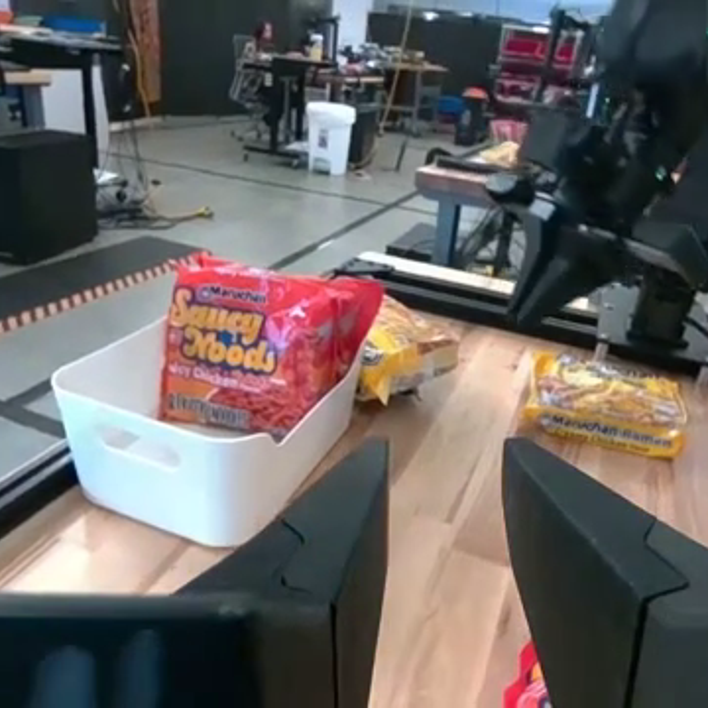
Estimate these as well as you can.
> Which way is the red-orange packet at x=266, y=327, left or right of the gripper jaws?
I'd say left.
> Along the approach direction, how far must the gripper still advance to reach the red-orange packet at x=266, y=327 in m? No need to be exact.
0.32 metres ahead.
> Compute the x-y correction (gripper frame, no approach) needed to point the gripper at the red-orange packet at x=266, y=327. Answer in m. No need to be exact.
Go 0.10 metres left and 0.07 metres down.
